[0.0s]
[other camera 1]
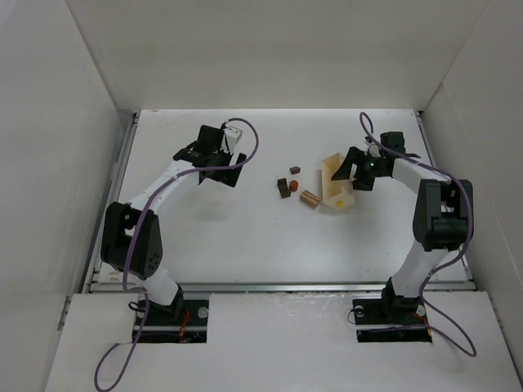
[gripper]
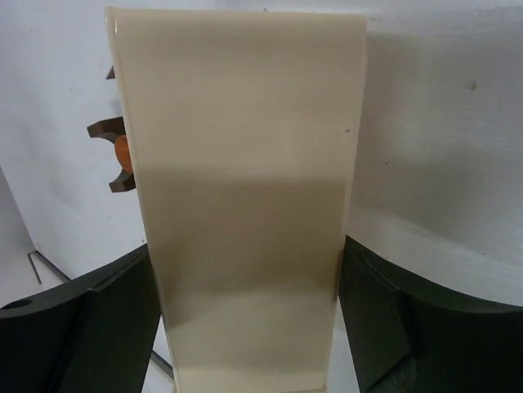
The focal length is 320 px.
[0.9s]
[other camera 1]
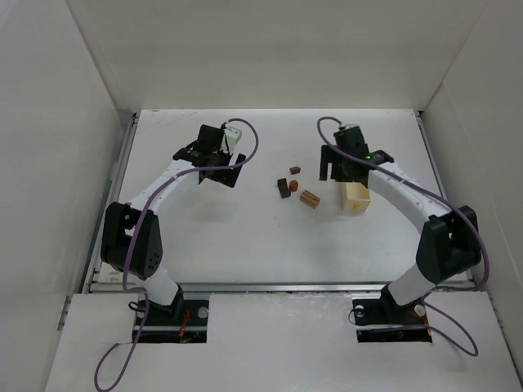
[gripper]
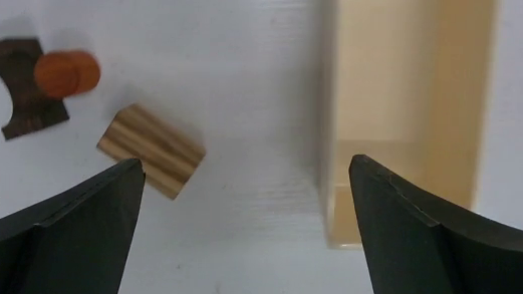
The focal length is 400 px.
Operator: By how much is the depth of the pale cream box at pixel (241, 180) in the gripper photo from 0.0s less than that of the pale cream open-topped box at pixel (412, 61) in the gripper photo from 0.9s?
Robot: 5.8 inches
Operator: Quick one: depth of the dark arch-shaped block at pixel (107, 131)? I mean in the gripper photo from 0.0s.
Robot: 10.2 inches
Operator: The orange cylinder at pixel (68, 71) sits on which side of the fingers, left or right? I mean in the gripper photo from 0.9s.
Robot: Left
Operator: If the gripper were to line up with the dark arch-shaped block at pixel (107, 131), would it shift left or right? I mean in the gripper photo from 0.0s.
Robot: Left
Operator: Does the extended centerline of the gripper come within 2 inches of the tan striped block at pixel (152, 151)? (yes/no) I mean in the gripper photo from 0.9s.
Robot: No
